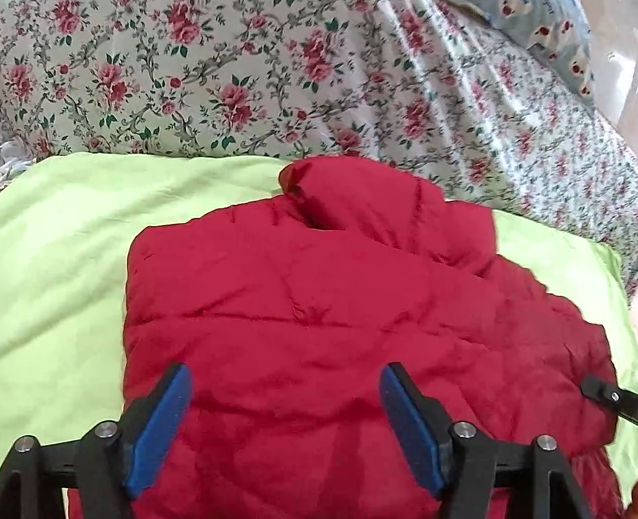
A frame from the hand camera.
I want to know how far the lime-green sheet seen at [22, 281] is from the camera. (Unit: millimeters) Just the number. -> 184
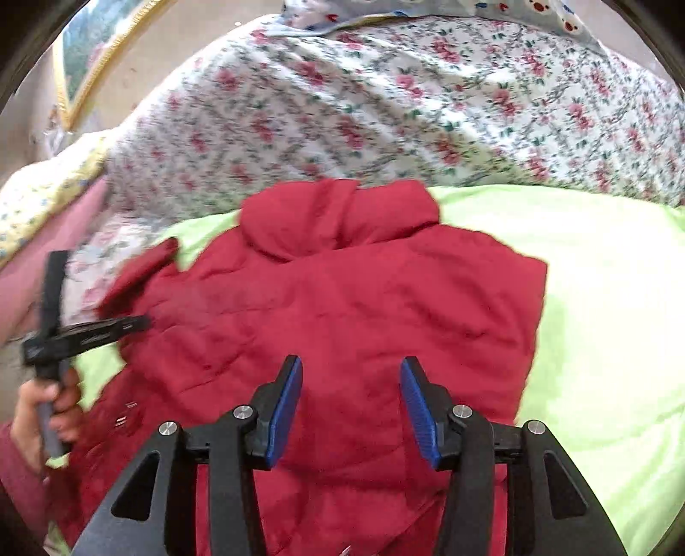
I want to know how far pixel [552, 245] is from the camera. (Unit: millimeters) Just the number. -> 240
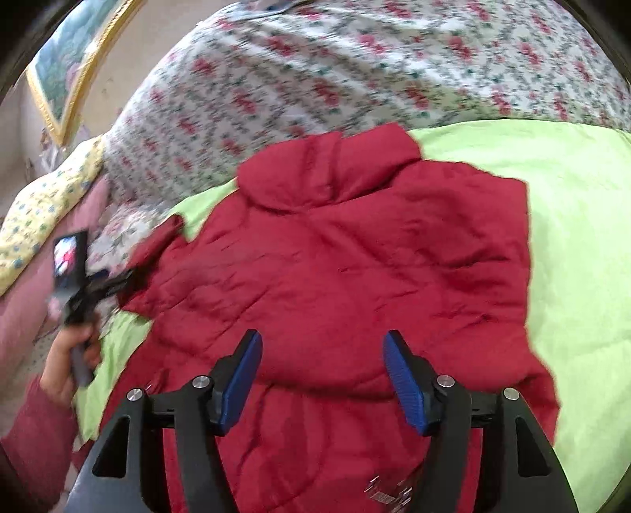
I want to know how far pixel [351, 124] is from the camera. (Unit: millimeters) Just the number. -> 354
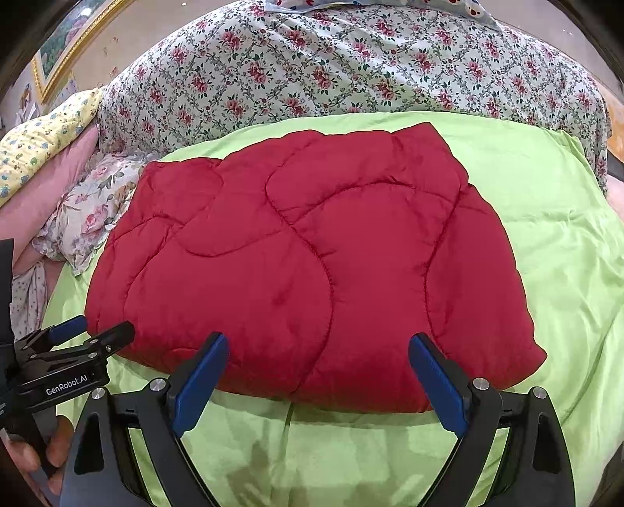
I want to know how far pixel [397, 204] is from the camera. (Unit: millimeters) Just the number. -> 180
